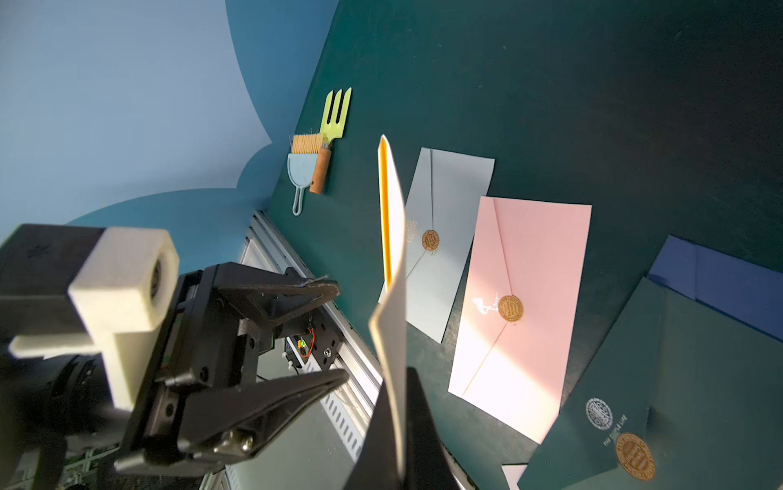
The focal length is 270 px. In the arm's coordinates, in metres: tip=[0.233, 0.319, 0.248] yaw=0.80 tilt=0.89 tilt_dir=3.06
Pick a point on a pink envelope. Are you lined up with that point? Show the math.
Pink envelope: at (531, 235)
Going straight down, the gripper lands at: (538, 319)
Gap right in the image: about 0.000 m
Gap up in the image: about 0.081 m
Image right, in the arm's axes = (cos(yaw), sin(yaw)) = (cos(0.80), sin(0.80)) = (0.697, 0.717)
Image up, in the arm's axes = (-sin(yaw), cos(yaw)) = (-0.717, 0.697)
Move = gap right * image right + gap up * image up = 0.000 * (0.697, 0.717) + 0.081 * (-0.717, 0.697) = (-0.058, 0.056) m
New position = tip + move = (0.233, 0.319) + (-0.058, 0.056) = (0.175, 0.375) m
Length of the move = sqrt((-0.058)^2 + 0.056^2) = 0.081 m
Lined up (within 0.02 m)? 0.081 >= 0.02, so no
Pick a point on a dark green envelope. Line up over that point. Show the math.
Dark green envelope: at (683, 373)
Going straight down, the gripper lands at: (538, 319)
Gap right in the image: about 0.098 m
Gap up in the image: about -0.030 m
Image right, in the arm's axes = (cos(yaw), sin(yaw)) = (cos(0.80), sin(0.80)) = (0.697, 0.717)
Image up, in the arm's axes = (-sin(yaw), cos(yaw)) = (-0.717, 0.697)
Move = gap right * image right + gap up * image up = 0.098 * (0.697, 0.717) + (-0.030) * (-0.717, 0.697) = (0.090, 0.049) m
New position = tip + move = (0.233, 0.319) + (0.090, 0.049) = (0.323, 0.368) m
Length of the move = sqrt(0.090^2 + 0.049^2) = 0.102 m
Lined up before moving (within 0.02 m)? 0.102 >= 0.02, so no
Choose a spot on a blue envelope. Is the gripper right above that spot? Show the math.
Blue envelope: at (716, 276)
Going straight down, the gripper lands at: (538, 319)
Gap right in the image: about 0.124 m
Gap up in the image: about 0.038 m
Image right, in the arm's axes = (cos(yaw), sin(yaw)) = (cos(0.80), sin(0.80)) = (0.697, 0.717)
Image up, in the arm's axes = (-sin(yaw), cos(yaw)) = (-0.717, 0.697)
Move = gap right * image right + gap up * image up = 0.124 * (0.697, 0.717) + 0.038 * (-0.717, 0.697) = (0.059, 0.115) m
New position = tip + move = (0.233, 0.319) + (0.059, 0.115) = (0.292, 0.434) m
Length of the move = sqrt(0.059^2 + 0.115^2) = 0.129 m
Lined up (within 0.02 m)? 0.129 >= 0.02, so no
